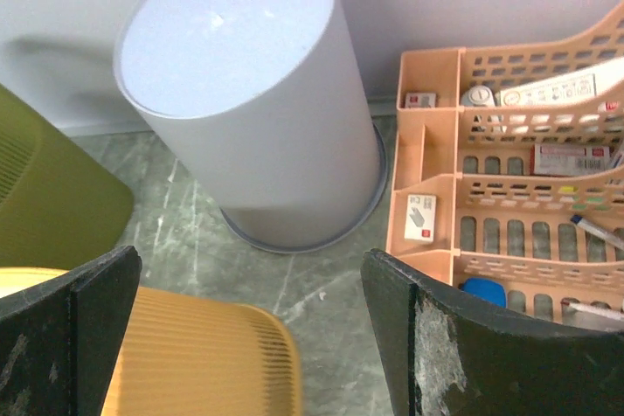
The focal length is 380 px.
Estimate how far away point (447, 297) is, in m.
0.089
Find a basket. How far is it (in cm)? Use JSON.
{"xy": [3, 200], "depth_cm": 41.7}
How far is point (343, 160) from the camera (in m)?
0.380
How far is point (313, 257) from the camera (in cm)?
48.7
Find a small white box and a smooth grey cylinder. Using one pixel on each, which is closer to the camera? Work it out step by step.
Small white box: pixel (420, 203), depth ~ 42.5 cm
Smooth grey cylinder: pixel (238, 78), depth ~ 27.5 cm
Comparison: 27.5 < 42.5
Answer: smooth grey cylinder
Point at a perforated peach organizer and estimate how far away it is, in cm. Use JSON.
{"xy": [555, 271], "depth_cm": 34.7}
